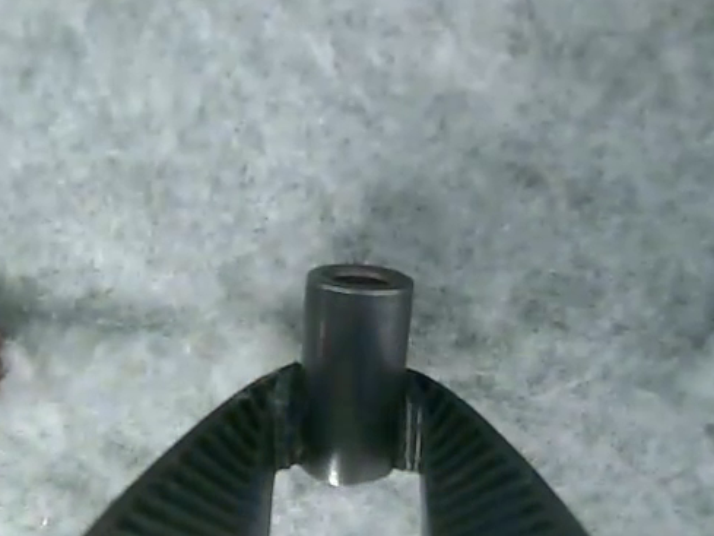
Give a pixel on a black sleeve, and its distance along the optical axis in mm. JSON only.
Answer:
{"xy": [357, 317], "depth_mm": 107}

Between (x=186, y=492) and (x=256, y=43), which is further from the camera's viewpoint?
(x=256, y=43)

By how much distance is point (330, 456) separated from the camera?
4.51 inches

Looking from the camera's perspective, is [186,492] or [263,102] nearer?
[186,492]

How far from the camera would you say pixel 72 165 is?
0.128m

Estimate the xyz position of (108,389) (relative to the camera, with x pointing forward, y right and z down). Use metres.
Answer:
(0.143, -0.053, 0.026)

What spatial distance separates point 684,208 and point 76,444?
135mm

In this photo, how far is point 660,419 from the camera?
136mm

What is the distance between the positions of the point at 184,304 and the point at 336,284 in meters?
0.042

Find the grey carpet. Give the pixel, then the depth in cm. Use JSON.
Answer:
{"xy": [612, 107], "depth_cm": 11.8}

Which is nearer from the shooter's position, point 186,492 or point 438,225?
point 186,492

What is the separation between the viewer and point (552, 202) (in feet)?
0.406

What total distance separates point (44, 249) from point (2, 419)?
0.042 m

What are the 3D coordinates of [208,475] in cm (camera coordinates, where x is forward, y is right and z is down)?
(9.8, -2.2, 3.1)

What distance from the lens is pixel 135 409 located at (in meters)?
0.144

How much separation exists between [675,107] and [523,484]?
0.237 ft

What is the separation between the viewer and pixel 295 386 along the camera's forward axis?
11.9 centimetres

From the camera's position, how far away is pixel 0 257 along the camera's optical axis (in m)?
0.135

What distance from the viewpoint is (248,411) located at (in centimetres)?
11.3
